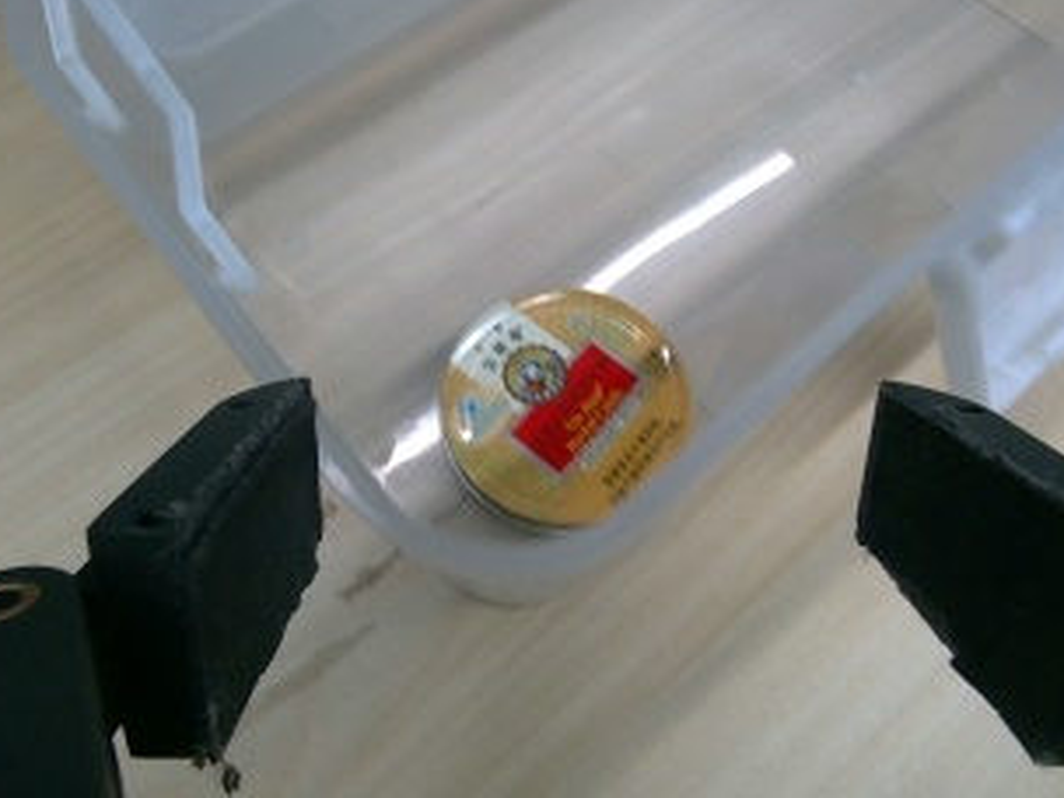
How far is the box from where the picture was taken, in inches? No need to be exact. Leave out the unit. 11
how wide the round tin is, in inches? No need to be exact. Leave out the unit. 3
Tell me the distance between the round tin near (565, 407) and the box near (904, 134). Give it in inches. No need to be exact. Leave out the unit. 7
Depth reading at the round tin, in inches? No need to be exact. Leave out the unit. 8
